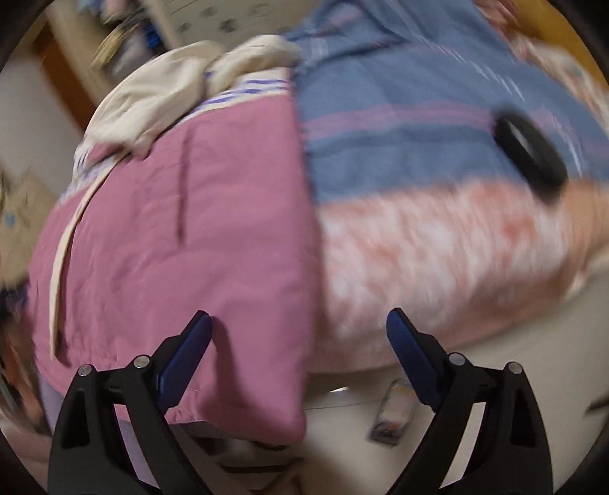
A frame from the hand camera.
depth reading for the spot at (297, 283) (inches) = 4.3
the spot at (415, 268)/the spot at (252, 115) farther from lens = spot at (252, 115)
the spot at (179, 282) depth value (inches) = 4.9
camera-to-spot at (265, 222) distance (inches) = 4.7
